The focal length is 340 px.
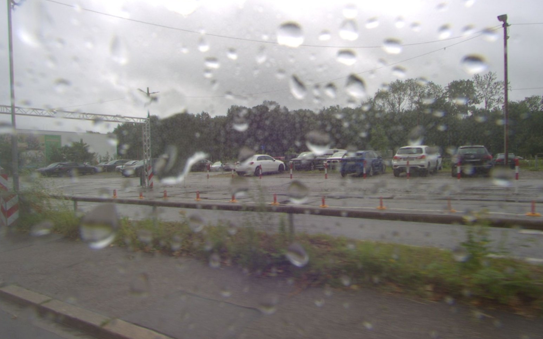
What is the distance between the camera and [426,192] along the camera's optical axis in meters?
11.5

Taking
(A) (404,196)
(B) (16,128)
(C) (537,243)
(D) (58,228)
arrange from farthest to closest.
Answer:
(B) (16,128)
(A) (404,196)
(D) (58,228)
(C) (537,243)

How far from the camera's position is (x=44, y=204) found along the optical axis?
8570 mm

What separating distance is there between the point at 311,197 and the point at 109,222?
6093mm

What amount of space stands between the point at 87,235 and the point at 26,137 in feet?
237

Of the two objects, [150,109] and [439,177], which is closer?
[439,177]

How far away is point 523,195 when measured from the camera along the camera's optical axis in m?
10.1

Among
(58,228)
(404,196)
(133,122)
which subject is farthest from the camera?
(133,122)

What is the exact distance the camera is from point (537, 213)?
22.6ft

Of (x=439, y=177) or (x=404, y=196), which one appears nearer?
(x=404, y=196)

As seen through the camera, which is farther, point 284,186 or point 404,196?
point 284,186

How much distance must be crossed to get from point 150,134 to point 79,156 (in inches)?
1578

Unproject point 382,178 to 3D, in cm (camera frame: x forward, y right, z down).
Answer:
(1786, 578, 47)

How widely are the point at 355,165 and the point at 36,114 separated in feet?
49.4

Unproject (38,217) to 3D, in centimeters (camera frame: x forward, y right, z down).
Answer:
(852, -578, 114)

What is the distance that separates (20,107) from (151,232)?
35.1 ft

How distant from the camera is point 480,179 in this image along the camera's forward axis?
15.4 metres

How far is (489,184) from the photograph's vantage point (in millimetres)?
13422

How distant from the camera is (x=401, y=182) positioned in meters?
15.1

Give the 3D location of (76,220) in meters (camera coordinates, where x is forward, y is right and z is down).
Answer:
(7.20, -4.09, 1.02)

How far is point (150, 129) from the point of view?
18.0 m

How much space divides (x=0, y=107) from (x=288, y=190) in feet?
36.3

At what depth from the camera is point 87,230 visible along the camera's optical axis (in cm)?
698
